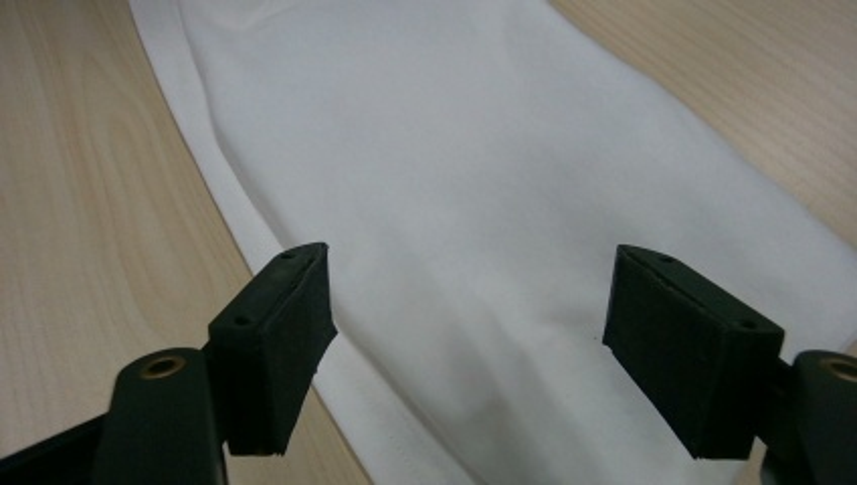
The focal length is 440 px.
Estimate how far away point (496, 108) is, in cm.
20.4
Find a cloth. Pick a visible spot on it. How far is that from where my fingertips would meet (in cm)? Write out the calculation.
Where the fingertips would meet: pixel (462, 268), depth ≈ 11.2 cm
Cloth: pixel (486, 203), depth ≈ 17.9 cm
Ahead = object depth − fingertip depth = 17.9 − 11.2 = 6.7 cm
Right of the fingertips ≈ 1.5 cm
Down from the fingertips ≈ -2.3 cm
Straight-line distance = √(ahead² + right² + down²) = √(6.7² + 1.5² + (-2.3)²) = 7.2 cm
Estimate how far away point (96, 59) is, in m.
0.21
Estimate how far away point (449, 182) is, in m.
0.18
